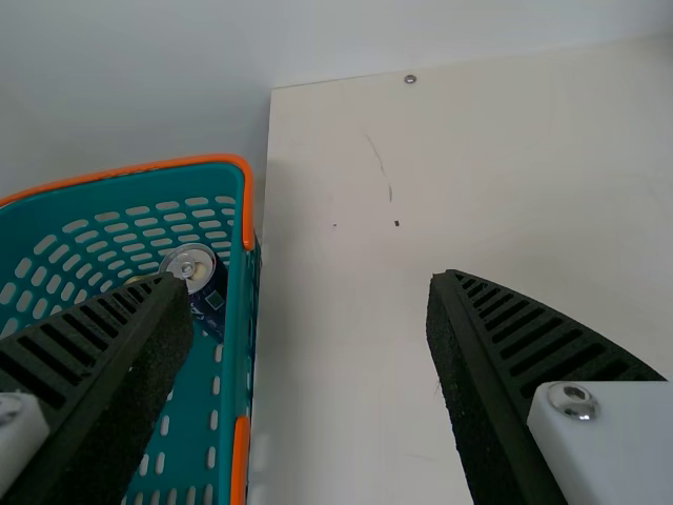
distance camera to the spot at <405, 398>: 30.2 cm
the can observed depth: 37.3 cm
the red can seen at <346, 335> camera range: No red can in this image
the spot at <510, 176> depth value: 39.5 cm
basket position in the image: <240, 347>
